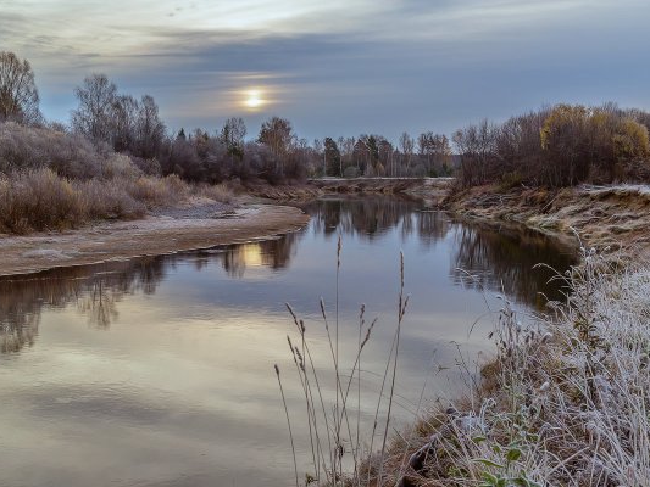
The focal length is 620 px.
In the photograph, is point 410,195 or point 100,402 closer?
point 100,402

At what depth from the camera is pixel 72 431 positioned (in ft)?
20.1

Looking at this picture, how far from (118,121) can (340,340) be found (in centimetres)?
6083

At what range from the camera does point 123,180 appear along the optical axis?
3330 cm

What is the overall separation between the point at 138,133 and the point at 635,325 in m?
64.1

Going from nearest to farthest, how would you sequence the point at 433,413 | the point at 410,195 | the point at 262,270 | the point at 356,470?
the point at 356,470 < the point at 433,413 < the point at 262,270 < the point at 410,195

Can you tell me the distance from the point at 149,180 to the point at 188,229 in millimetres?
11931

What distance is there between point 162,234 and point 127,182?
10.8 meters

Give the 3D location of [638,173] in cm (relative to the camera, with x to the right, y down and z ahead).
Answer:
(1906, -427, 3798)

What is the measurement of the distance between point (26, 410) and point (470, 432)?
4.96 m

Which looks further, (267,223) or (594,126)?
(594,126)

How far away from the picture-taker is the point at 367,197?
7154 centimetres

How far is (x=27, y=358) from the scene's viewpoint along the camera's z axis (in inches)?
331

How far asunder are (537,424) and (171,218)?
89.8 ft

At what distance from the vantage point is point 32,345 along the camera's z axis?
9.10 meters

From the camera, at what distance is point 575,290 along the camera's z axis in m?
6.90

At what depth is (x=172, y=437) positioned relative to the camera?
6.07 m

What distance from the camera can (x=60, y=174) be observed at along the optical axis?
31750mm

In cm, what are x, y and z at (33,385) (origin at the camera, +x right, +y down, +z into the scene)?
(-347, 169, 737)

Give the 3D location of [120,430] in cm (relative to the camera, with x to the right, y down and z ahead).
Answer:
(-204, 187, 619)

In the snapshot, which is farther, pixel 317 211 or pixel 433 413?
pixel 317 211

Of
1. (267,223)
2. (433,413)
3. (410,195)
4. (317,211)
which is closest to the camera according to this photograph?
(433,413)

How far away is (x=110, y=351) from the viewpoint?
887 centimetres
